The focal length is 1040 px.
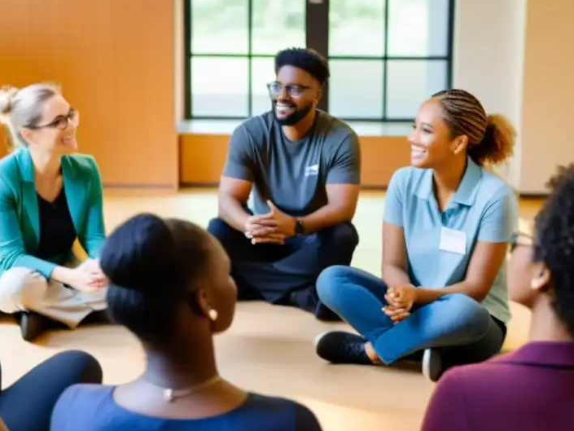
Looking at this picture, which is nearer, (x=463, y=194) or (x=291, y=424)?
(x=291, y=424)

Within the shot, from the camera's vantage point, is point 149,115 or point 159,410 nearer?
point 159,410

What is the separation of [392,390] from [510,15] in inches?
176

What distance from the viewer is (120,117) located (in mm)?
7362

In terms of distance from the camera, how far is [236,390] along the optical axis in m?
1.51

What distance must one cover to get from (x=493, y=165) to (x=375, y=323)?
720mm

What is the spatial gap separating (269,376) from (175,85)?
4110 millimetres

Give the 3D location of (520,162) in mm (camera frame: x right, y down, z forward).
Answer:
(1591, -360, 7118)

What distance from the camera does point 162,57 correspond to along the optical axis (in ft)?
23.8

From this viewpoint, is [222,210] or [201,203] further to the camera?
[201,203]

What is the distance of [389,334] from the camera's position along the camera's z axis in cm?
358

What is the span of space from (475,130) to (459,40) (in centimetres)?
399

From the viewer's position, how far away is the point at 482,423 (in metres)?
1.55

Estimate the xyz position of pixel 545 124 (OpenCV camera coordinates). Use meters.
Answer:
(1.73, -0.61, 7.02)

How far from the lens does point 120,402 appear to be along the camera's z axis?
1475mm

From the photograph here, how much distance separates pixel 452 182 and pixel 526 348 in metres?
2.05

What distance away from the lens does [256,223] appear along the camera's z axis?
14.0 ft

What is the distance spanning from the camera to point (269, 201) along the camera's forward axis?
14.6 feet

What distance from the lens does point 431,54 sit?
25.5ft

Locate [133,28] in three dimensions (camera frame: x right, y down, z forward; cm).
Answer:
(-107, -131, 723)

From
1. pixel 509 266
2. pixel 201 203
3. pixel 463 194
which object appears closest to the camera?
pixel 509 266

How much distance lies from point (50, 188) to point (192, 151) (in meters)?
3.53

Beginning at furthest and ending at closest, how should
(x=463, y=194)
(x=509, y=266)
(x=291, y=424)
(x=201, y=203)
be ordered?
1. (x=201, y=203)
2. (x=463, y=194)
3. (x=509, y=266)
4. (x=291, y=424)
